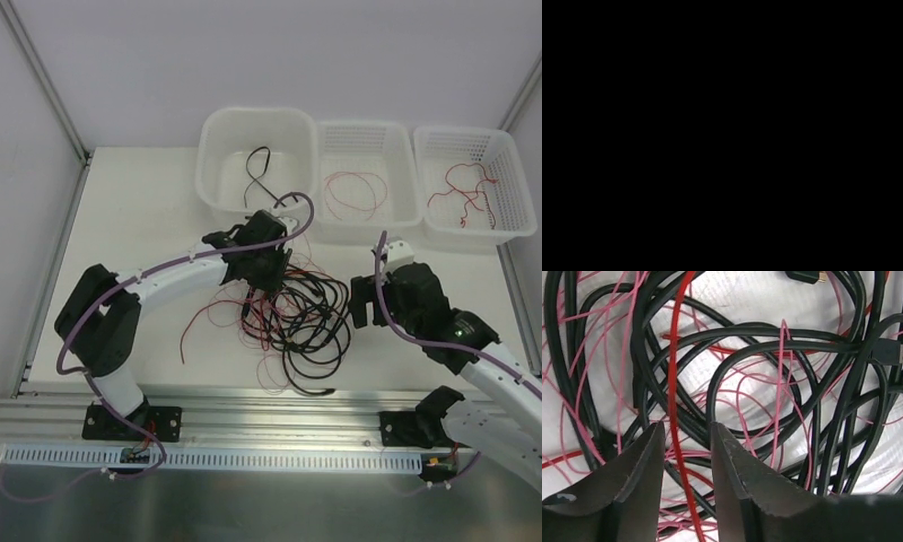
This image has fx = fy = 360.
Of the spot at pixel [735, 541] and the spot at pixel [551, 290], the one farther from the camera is the spot at pixel [551, 290].
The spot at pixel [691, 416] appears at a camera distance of 21.3cm.
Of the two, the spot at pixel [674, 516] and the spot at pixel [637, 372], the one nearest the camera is the spot at pixel [637, 372].
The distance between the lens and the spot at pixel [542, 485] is 22.2cm.
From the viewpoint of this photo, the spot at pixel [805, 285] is 22.5cm away.
